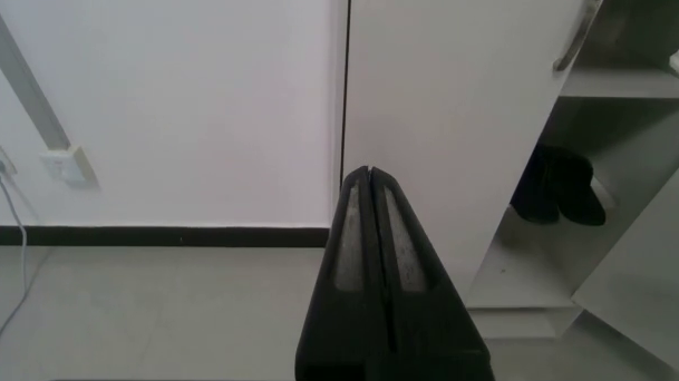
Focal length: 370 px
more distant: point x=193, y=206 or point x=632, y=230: Point x=193, y=206
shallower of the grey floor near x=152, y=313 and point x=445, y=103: Point x=445, y=103
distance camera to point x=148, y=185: 952 millimetres
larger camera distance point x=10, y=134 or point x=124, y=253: Point x=124, y=253
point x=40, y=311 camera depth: 938 millimetres
